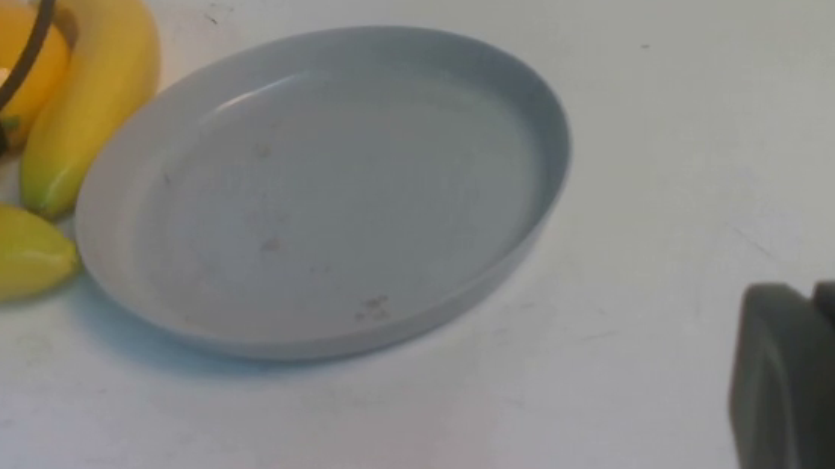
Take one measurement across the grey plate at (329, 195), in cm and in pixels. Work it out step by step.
Real span ≈ 18.8 cm
Opposite edges: (81, 257), (569, 135)
Span in the image = sqrt((569 - 81)^2 + (257 - 135)^2) = 503 px
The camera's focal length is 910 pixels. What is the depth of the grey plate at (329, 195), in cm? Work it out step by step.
Distance from the camera = focal length * real span / span in the image = 910 * 18.8 / 503 = 34.0 cm
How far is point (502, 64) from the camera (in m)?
0.401
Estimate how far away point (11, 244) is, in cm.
32.2
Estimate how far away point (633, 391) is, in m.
0.279
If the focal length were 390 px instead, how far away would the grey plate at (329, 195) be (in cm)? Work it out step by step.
Distance from the camera = focal length * real span / span in the image = 390 * 18.8 / 503 = 14.6 cm
